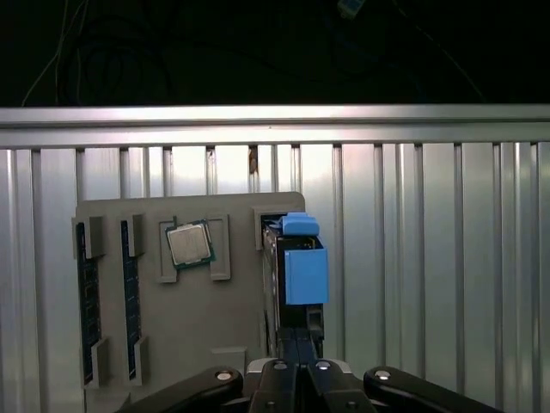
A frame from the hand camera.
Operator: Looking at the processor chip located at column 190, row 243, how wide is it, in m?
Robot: 0.035
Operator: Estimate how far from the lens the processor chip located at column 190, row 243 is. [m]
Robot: 0.296
